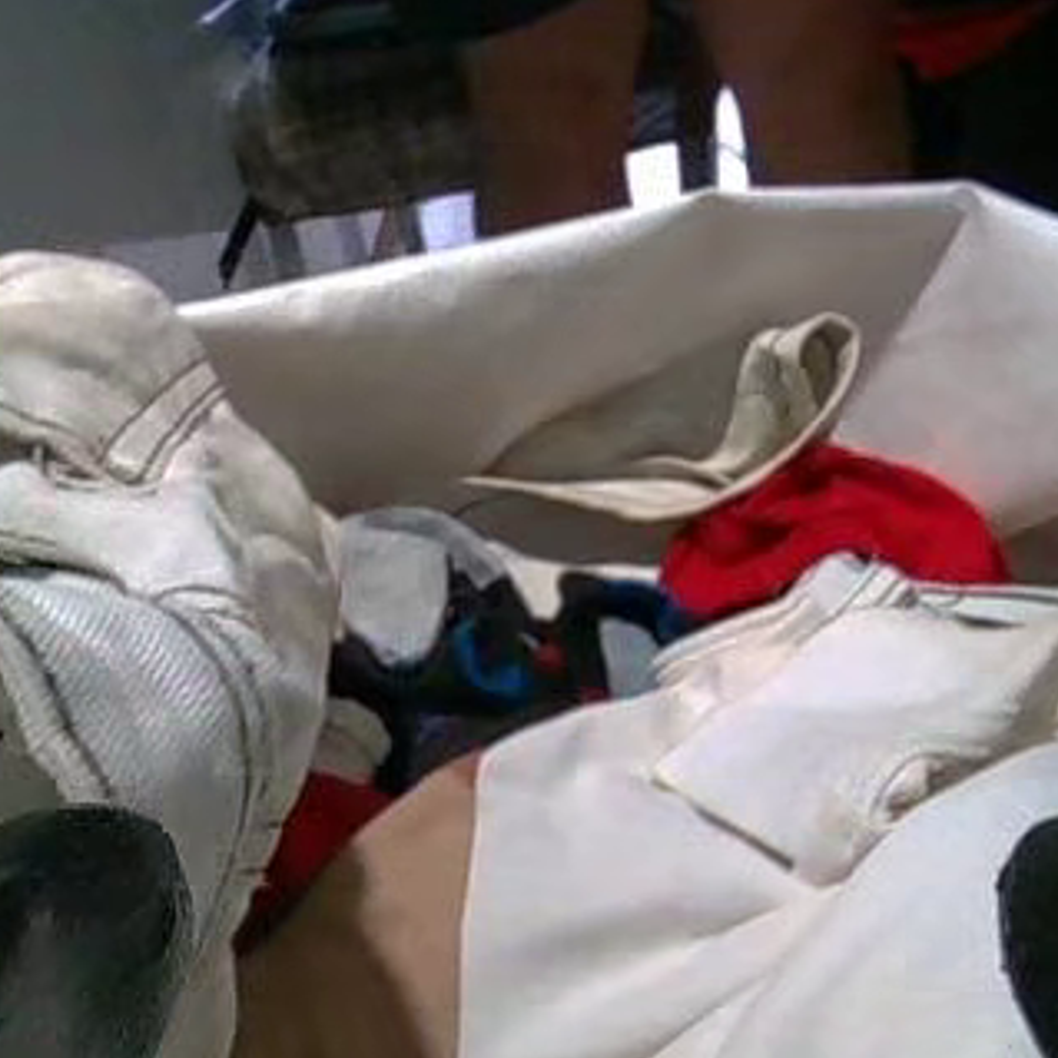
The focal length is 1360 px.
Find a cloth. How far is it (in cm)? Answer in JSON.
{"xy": [837, 502], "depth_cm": 39.4}
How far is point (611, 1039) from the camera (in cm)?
22.1
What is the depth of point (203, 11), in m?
1.01
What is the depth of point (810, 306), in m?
0.41
